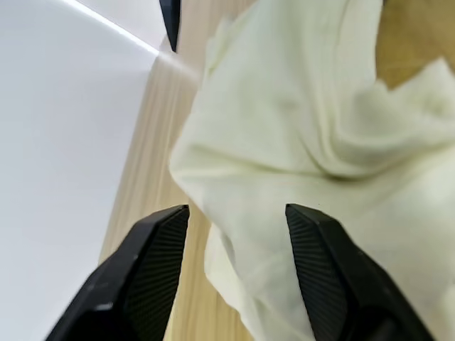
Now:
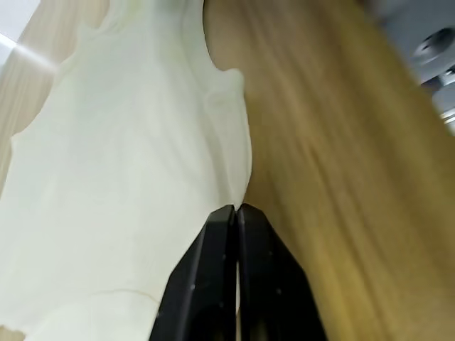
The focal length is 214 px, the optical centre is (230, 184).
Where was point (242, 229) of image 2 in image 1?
on the gripper
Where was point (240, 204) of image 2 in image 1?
moved
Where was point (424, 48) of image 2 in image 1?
out of view
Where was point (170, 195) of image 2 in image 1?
out of view
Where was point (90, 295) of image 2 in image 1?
out of view
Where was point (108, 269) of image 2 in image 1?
out of view
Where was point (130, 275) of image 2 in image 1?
out of view
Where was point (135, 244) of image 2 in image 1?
out of view
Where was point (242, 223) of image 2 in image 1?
on the gripper
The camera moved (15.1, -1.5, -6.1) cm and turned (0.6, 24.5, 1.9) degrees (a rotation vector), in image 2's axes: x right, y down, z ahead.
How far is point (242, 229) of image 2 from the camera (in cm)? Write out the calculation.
Match in image 1: it moves with the camera, so can't triangulate
Depth: about 7.3 cm
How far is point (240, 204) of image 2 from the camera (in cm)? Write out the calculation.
Match in image 1: it moved, so can't triangulate
Depth: about 10.6 cm
